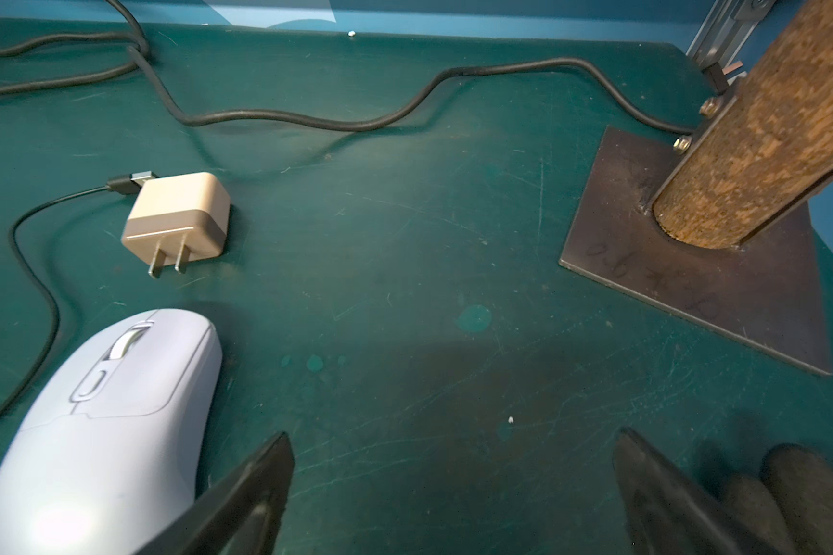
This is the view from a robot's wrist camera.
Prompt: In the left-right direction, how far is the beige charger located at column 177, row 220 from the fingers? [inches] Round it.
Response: 6 in to the left

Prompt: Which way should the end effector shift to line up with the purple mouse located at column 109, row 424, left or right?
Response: left

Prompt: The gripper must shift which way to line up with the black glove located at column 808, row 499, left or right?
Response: right

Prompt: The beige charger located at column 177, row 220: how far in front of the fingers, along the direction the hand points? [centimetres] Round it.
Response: 11 cm

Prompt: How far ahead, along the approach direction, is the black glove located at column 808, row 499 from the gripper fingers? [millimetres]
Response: 17 mm

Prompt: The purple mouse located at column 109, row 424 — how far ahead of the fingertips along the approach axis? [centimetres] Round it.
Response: 2 cm

